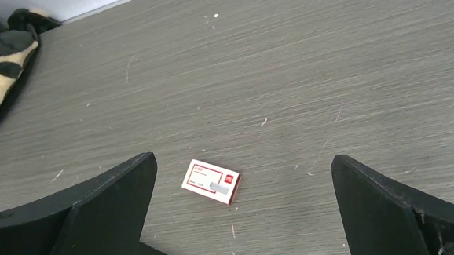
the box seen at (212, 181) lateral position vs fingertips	1.6in to the left
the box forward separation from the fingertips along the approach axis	4.1in
